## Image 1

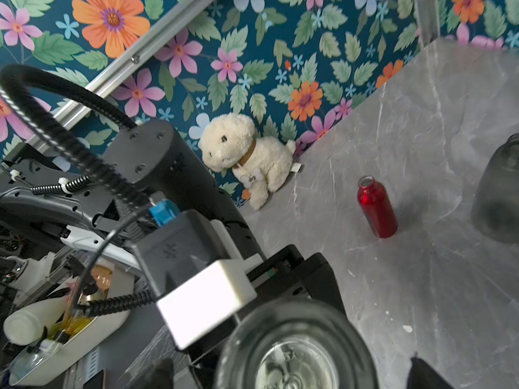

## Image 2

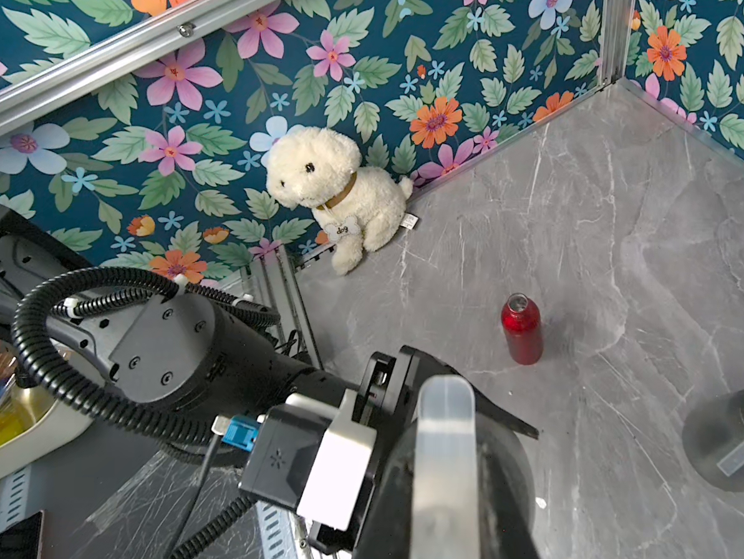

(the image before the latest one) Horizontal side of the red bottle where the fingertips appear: left
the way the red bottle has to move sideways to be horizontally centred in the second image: left.
